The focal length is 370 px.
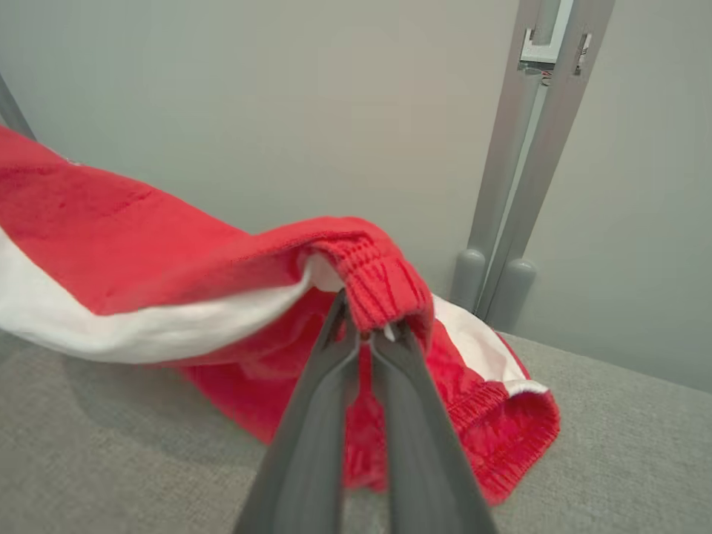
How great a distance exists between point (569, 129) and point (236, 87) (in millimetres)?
404

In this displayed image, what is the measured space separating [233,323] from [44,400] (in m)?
0.174

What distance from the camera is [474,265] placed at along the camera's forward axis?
509mm

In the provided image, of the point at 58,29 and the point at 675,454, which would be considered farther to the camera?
the point at 58,29

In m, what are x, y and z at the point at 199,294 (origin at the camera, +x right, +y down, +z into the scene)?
(-0.056, 0.010, 0.131)

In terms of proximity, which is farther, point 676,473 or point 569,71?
point 569,71

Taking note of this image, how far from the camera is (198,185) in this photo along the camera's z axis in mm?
620

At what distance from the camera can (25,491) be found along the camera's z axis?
171 mm

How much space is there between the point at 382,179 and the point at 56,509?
1.408 ft

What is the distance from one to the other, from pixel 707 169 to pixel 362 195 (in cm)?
36.7

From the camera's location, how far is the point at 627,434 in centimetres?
21.5

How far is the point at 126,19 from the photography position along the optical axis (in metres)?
0.484

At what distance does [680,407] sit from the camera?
225mm

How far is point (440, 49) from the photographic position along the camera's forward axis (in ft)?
1.215

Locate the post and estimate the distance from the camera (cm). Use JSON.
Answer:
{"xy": [529, 163], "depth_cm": 40.5}

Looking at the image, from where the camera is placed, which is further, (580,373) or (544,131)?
(544,131)

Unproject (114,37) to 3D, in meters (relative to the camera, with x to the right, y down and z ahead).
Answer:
(-0.347, -0.331, 0.507)

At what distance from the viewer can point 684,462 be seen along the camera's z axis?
0.662 feet
